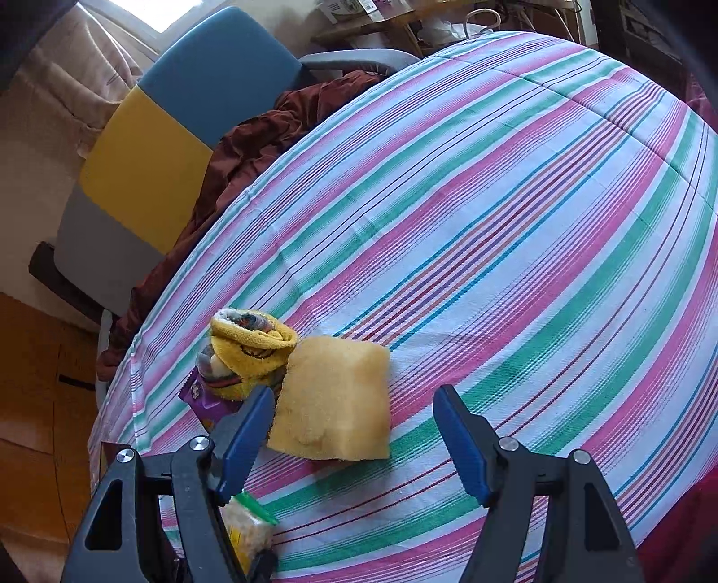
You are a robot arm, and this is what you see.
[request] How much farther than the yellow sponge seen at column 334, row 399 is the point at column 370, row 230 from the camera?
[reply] 0.065 metres
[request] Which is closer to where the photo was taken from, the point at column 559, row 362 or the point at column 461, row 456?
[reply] The point at column 461, row 456
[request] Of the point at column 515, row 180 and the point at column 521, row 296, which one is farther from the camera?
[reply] The point at column 515, row 180
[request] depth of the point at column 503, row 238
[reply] 0.147 metres
